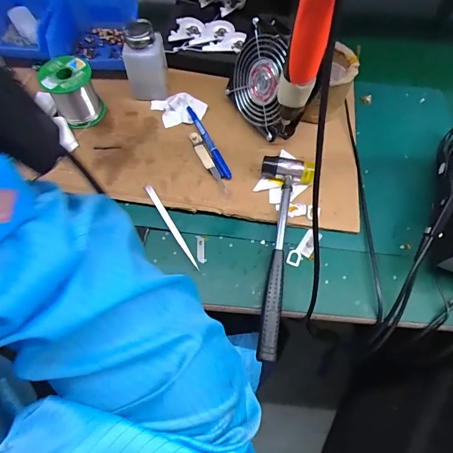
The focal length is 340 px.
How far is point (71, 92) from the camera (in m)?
0.465
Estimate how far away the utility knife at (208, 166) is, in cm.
49.1
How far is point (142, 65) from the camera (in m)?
0.478
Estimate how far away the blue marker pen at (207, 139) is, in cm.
50.8
